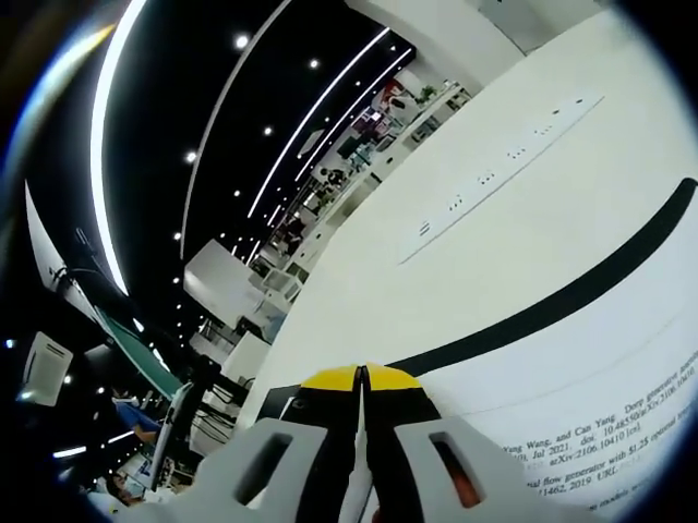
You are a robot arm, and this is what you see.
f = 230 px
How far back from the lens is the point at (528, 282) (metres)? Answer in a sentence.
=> The distance from the camera to the point at (528, 282) is 0.092 metres.
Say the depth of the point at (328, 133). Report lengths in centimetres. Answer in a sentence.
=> From where the picture was taken, the point at (328, 133) is about 532.6 centimetres away.
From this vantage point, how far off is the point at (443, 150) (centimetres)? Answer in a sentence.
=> The distance between the lens and the point at (443, 150) is 39.7 centimetres.
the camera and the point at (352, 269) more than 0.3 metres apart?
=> Yes.
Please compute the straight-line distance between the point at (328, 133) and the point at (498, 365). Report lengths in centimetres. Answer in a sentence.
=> The real-world distance between the point at (328, 133) and the point at (498, 365) is approximately 639.4 centimetres.
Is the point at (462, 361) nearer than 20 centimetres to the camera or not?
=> Yes.
